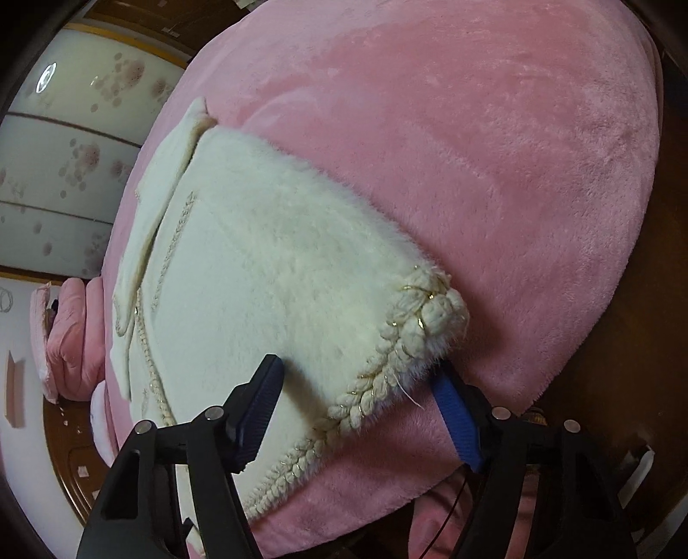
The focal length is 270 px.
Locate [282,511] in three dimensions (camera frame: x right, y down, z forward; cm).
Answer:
(-4.4, 14.3, 12.7)

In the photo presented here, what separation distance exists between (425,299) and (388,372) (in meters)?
0.029

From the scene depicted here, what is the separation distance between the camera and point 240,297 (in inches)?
6.23

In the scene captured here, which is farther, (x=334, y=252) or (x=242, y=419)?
(x=334, y=252)

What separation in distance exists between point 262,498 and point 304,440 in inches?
2.91

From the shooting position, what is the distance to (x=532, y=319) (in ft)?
0.271

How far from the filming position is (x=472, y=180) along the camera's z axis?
0.322 feet

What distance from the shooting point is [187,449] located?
0.053 meters

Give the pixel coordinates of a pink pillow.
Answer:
(73, 336)

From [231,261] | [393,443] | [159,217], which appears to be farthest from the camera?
[159,217]

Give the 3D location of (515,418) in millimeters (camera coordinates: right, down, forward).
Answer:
(51, 39, 63)

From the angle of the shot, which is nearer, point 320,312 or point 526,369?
point 526,369

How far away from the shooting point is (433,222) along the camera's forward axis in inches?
4.19

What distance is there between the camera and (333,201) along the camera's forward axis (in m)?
0.125

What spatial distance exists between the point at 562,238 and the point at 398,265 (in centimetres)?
6.9

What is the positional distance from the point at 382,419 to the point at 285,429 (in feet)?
0.174

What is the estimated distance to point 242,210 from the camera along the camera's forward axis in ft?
0.541

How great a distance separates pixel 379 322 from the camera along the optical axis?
0.098m
